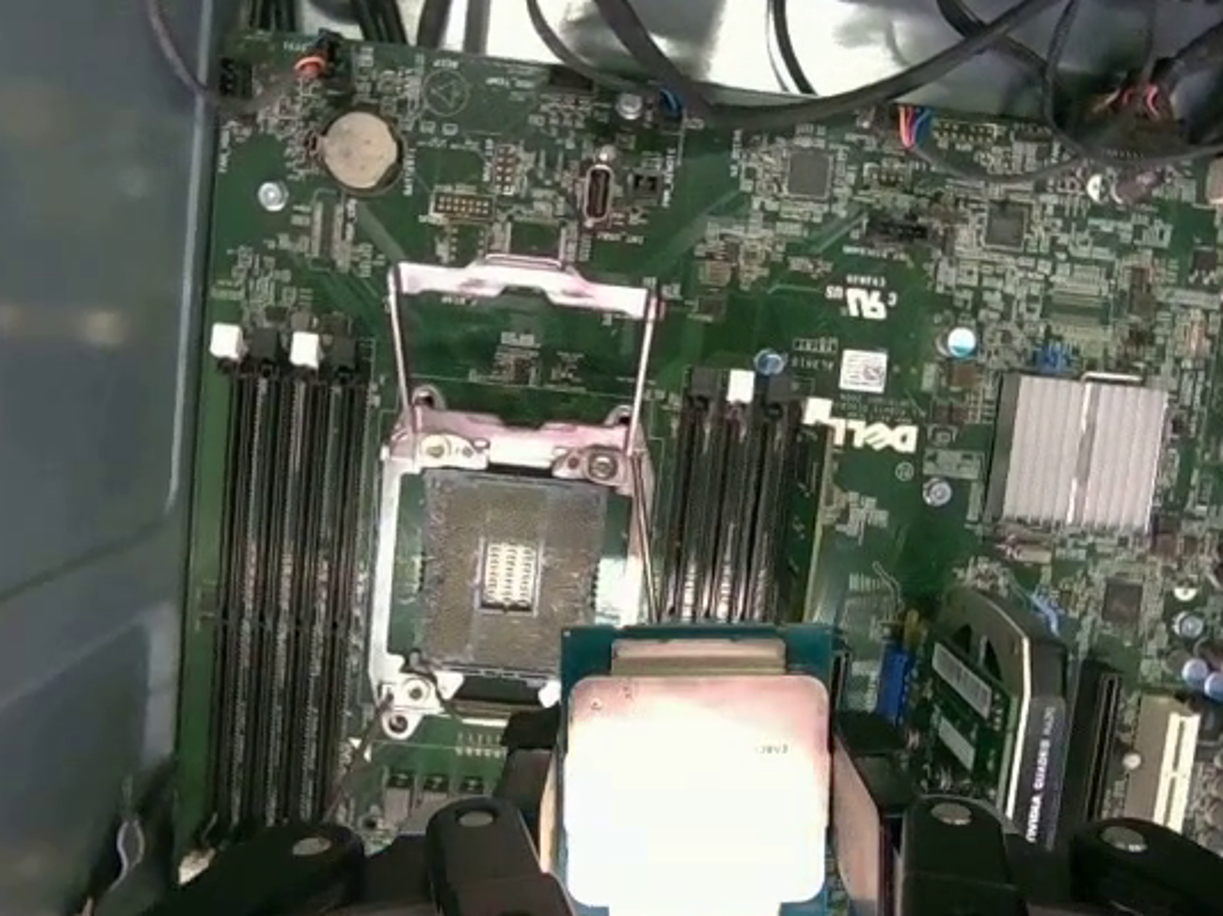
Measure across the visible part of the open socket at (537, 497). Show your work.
Physical size ≈ 7.7 cm
Edges: (381, 494), (652, 500)
Size in the image = √((652 − 381)² + (500 − 494)²) = 271 px
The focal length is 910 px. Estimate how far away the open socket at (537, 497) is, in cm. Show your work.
Distance = focal length × physical size ÷ size in the image = 910 × 7.7 ÷ 271 = 25.9 cm
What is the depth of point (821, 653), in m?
0.151
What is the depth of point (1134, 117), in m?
0.254
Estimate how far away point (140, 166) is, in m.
0.213
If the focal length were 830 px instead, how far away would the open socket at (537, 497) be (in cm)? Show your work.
Distance = focal length × physical size ÷ size in the image = 830 × 7.7 ÷ 271 = 23.6 cm
